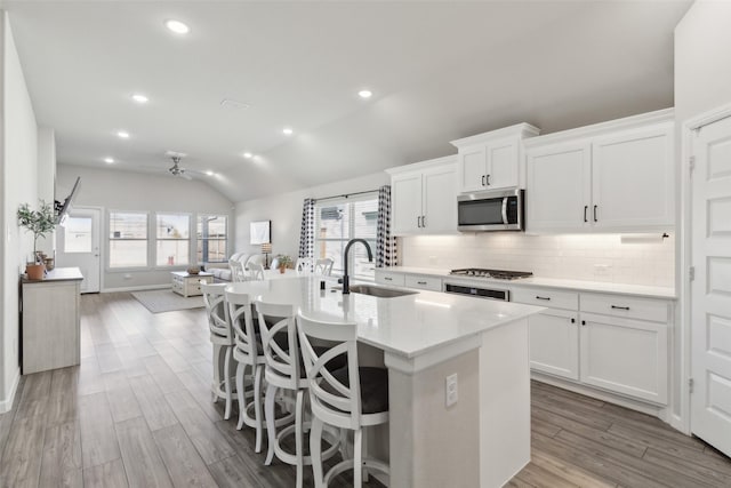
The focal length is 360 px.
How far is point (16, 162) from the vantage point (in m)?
3.33

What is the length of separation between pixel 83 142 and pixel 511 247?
727cm

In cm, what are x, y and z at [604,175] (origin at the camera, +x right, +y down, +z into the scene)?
(209, -60, 315)

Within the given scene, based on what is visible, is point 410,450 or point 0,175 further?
point 0,175

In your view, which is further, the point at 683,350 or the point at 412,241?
the point at 412,241

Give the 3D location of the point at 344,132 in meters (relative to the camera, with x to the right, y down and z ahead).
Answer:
(-0.31, -1.66, 5.33)

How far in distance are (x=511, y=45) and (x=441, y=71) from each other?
696 mm

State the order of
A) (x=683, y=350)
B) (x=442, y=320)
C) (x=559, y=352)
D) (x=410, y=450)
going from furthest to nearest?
(x=559, y=352) > (x=683, y=350) > (x=442, y=320) > (x=410, y=450)

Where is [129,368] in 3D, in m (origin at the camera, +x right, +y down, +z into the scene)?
(-2.46, 1.30, 3.75)

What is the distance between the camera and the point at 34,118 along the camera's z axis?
195 inches

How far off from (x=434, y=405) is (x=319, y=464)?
2.18 feet

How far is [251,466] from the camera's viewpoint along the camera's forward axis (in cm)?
213

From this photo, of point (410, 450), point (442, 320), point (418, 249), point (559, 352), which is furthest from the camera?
point (418, 249)

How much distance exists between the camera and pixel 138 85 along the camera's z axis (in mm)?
4004

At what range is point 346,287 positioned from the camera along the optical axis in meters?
2.71

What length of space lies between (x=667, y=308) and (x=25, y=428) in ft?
15.5

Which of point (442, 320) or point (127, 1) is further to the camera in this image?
point (127, 1)

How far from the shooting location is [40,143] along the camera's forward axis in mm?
5461

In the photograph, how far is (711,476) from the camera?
2031mm

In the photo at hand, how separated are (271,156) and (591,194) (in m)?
5.62

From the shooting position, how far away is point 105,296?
26.9ft

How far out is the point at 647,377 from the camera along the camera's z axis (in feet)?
8.99

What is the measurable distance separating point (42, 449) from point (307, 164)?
5.36 metres
